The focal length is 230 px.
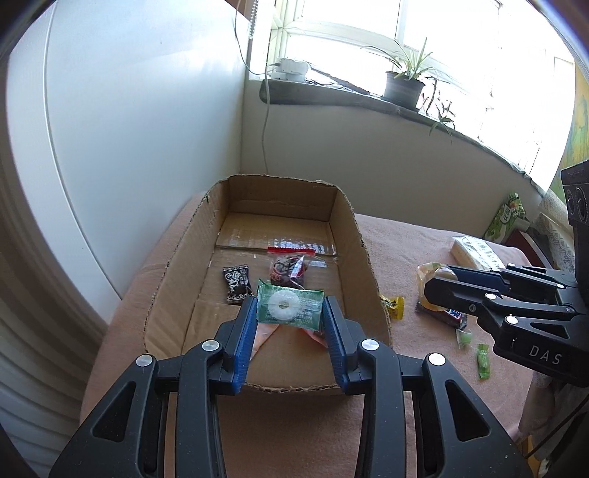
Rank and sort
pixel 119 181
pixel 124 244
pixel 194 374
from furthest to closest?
pixel 124 244, pixel 119 181, pixel 194 374

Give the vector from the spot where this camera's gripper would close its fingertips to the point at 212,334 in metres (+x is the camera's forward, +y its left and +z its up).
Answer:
(0.056, 0.071, -0.047)

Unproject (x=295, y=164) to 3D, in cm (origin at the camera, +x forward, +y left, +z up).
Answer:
(70.5, -1.5, 26.0)

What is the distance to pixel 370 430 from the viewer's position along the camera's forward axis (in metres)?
0.04

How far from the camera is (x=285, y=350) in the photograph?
185mm

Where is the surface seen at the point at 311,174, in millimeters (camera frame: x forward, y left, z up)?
(722, -68, 232)

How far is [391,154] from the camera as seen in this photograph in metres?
0.66

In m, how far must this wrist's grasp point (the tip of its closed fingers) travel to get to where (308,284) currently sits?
0.12

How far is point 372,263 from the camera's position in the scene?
0.957ft

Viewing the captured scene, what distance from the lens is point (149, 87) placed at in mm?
178

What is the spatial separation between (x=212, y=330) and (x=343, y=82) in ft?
3.67

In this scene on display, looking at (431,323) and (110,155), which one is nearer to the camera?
(110,155)

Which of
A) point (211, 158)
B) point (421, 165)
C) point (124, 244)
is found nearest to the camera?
point (124, 244)

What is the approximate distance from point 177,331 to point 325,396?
138mm

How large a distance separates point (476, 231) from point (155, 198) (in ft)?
4.05

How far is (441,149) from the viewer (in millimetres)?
624

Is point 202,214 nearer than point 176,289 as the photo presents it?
No

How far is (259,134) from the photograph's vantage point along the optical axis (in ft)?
2.14

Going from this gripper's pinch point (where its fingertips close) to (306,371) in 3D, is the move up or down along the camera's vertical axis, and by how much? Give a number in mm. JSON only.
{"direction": "down", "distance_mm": 74}

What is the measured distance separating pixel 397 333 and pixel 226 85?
580mm

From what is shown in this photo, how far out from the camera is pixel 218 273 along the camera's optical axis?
0.808ft

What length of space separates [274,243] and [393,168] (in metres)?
0.60

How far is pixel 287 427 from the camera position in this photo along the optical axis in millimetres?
136

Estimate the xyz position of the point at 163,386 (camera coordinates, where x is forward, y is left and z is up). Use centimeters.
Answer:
(6.2, 4.7, -5.2)

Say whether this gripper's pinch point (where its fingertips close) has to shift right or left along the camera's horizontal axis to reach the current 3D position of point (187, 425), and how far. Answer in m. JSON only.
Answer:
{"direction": "left", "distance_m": 0.026}

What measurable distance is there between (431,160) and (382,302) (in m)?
0.74
